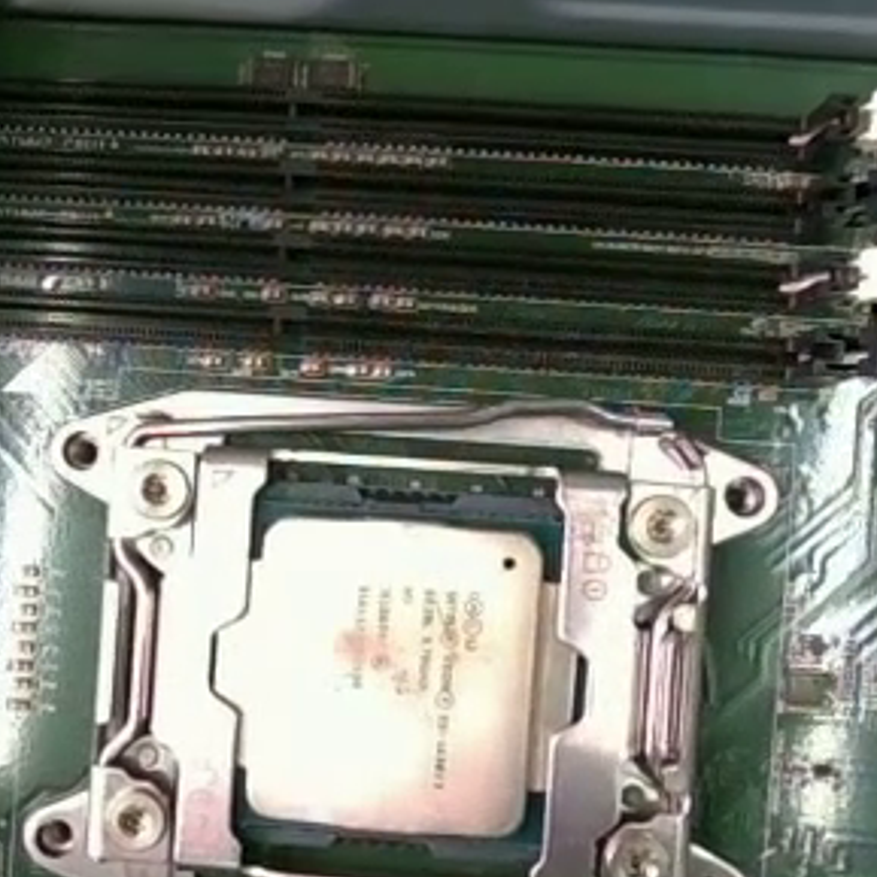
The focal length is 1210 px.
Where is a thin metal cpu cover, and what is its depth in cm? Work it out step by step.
Position in the image: (632, 656)
Endpoints: (101, 652), (700, 693)
Size in the image = √((700 − 101)² + (693 − 652)²) = 600 px
True size ≈ 8.3 cm
Distance from the camera = focal length × true size / size in the image = 1210 × 8.3 / 600 = 16.7 cm
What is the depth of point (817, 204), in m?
0.16
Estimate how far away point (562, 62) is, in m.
0.17
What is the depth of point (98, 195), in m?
0.17
